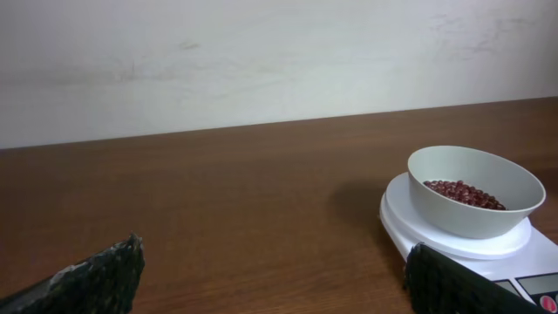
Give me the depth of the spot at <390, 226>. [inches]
Approx. 12 inches
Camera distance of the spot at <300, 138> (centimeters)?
Approx. 57 centimeters
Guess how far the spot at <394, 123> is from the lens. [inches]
Approx. 25 inches
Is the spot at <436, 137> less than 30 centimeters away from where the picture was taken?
No
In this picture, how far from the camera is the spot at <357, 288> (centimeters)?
Approx. 28 centimeters
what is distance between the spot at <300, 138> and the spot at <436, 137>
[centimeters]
Approx. 27 centimeters
